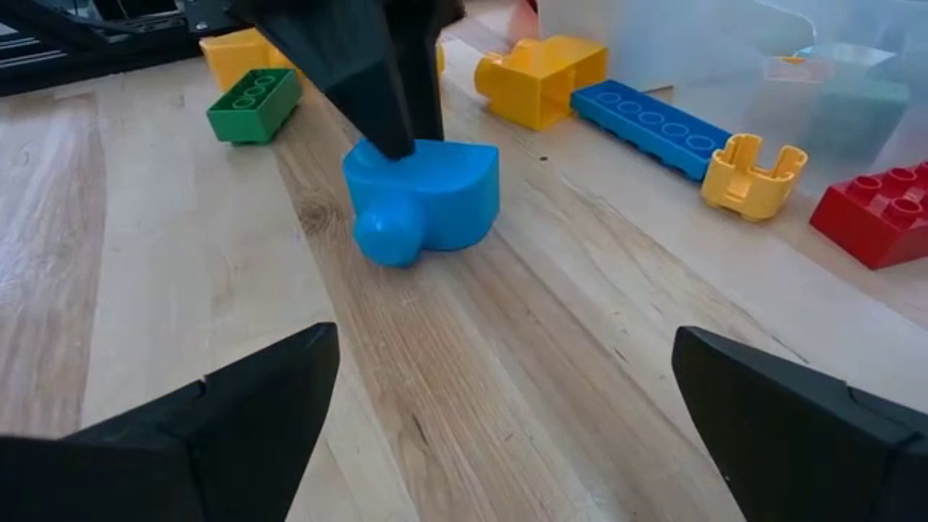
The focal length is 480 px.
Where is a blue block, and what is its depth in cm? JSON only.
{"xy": [424, 196], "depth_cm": 18.4}
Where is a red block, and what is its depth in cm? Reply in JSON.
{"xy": [872, 212], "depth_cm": 17.7}
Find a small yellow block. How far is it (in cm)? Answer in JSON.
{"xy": [748, 189], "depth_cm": 19.8}
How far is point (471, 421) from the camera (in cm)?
14.7
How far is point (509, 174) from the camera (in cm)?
24.4
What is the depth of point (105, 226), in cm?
23.4
